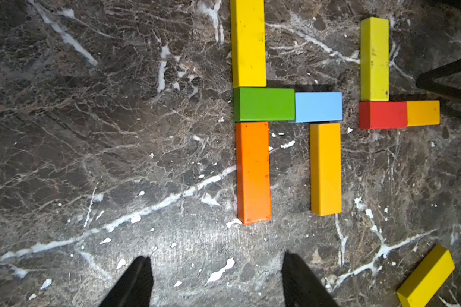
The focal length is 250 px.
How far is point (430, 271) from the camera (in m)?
0.318
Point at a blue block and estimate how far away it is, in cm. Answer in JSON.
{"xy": [320, 107], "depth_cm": 26.1}
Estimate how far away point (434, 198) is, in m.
0.342
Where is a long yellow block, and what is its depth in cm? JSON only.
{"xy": [374, 26], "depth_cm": 28.5}
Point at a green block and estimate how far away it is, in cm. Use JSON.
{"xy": [260, 104], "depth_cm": 23.7}
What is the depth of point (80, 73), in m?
0.200
